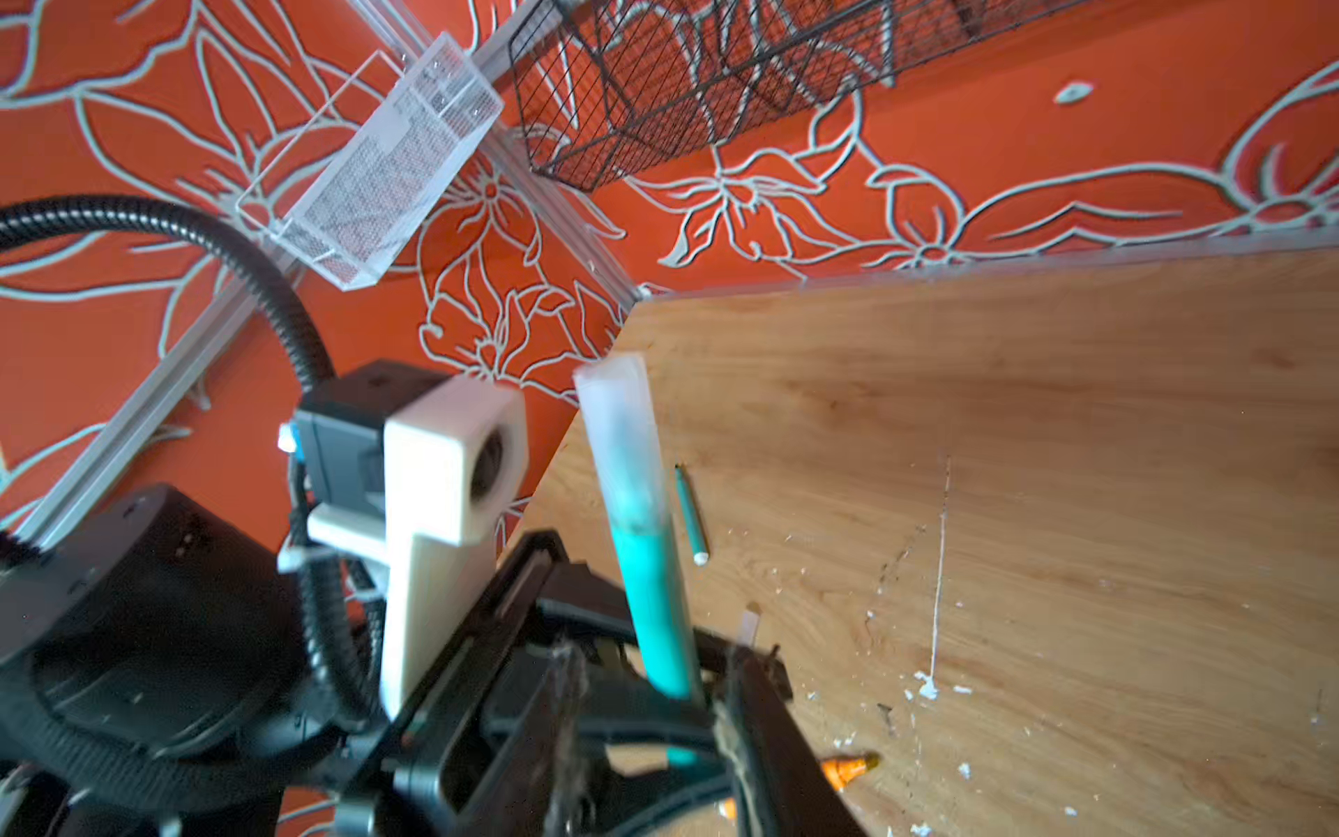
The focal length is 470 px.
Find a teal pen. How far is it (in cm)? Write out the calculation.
Location: (681, 478)
Edge pixels: (679, 464), (703, 565)
Size in pixels = √((703 − 679)² + (565 − 464)²) = 104 px
True size ≈ 12.2 cm
Depth = focal length × true size ÷ size in pixels = 470 × 12.2 ÷ 104 = 55.1 cm
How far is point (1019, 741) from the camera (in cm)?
29.1
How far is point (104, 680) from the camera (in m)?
0.128
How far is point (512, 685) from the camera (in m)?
0.135
